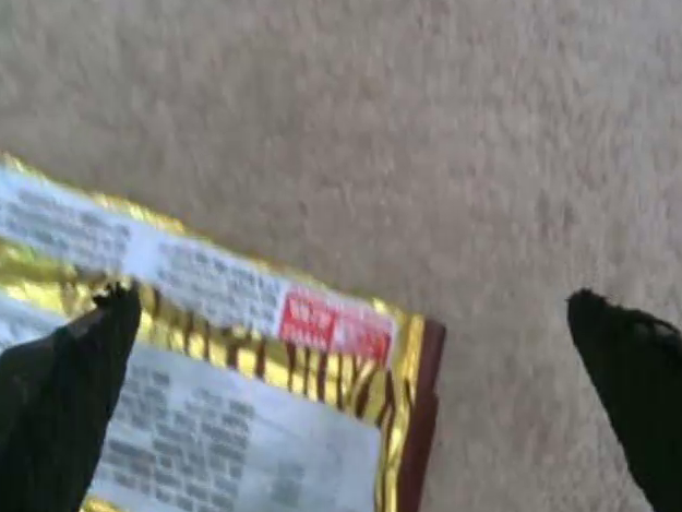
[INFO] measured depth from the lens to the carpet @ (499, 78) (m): 0.185
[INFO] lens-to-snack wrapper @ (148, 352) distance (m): 0.127
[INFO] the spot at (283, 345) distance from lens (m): 0.137
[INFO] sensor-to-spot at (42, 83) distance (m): 0.152
